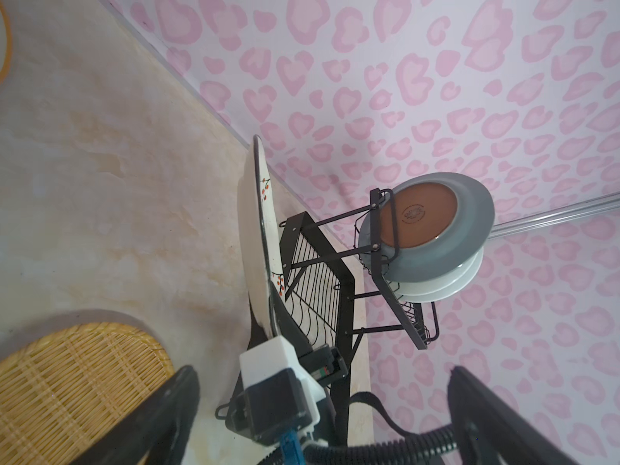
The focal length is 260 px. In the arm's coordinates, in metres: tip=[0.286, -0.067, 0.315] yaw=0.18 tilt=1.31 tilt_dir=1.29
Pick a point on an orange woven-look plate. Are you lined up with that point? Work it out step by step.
Orange woven-look plate: pixel (60, 391)
Where the gripper would land if it went straight down: (21, 403)
Gap right in the image ≈ 0.024 m
Gap up in the image ≈ 0.010 m
Image right, in the arm's axes = (cos(yaw), sin(yaw)) = (cos(0.18), sin(0.18)) = (0.984, 0.179)
Image up, in the arm's axes = (-sin(yaw), cos(yaw)) = (-0.179, 0.984)
Move = gap right × image right + gap up × image up = 0.024 × (0.984, 0.179) + 0.010 × (-0.179, 0.984) = (0.022, 0.014) m
New position = tip + move = (0.286, -0.067) + (0.022, 0.014) = (0.308, -0.053) m
Distance to move = √(0.022² + 0.014²) = 0.026 m
Lined up (within 0.02 m)? 0.026 ≥ 0.02, so no
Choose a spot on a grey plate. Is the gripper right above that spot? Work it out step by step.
Grey plate: pixel (429, 260)
Where the gripper would land if it went straight down: (21, 403)
Gap right in the image ≈ 0.275 m
Gap up in the image ≈ 0.162 m
Image right, in the arm's axes = (cos(yaw), sin(yaw)) = (cos(0.18), sin(0.18)) = (0.984, 0.179)
Image up, in the arm's axes = (-sin(yaw), cos(yaw)) = (-0.179, 0.984)
Move = gap right × image right + gap up × image up = 0.275 × (0.984, 0.179) + 0.162 × (-0.179, 0.984) = (0.242, 0.209) m
New position = tip + move = (0.286, -0.067) + (0.242, 0.209) = (0.528, 0.142) m
Distance to move = √(0.242² + 0.209²) = 0.320 m
Lined up (within 0.02 m)? 0.320 ≥ 0.02, so no
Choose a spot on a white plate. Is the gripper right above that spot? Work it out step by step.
White plate: pixel (458, 285)
Where the gripper would land if it went straight down: (21, 403)
Gap right in the image ≈ 0.349 m
Gap up in the image ≈ 0.148 m
Image right, in the arm's axes = (cos(yaw), sin(yaw)) = (cos(0.18), sin(0.18)) = (0.984, 0.179)
Image up, in the arm's axes = (-sin(yaw), cos(yaw)) = (-0.179, 0.984)
Move = gap right × image right + gap up × image up = 0.349 × (0.984, 0.179) + 0.148 × (-0.179, 0.984) = (0.317, 0.208) m
New position = tip + move = (0.286, -0.067) + (0.317, 0.208) = (0.603, 0.141) m
Distance to move = √(0.317² + 0.208²) = 0.379 m
Lined up (within 0.02 m)? 0.379 ≥ 0.02, so no
